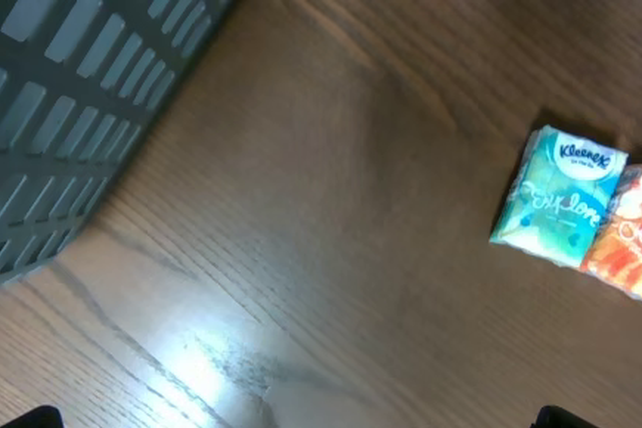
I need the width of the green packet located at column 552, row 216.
5.5 cm.
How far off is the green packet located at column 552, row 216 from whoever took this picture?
28.4 cm.
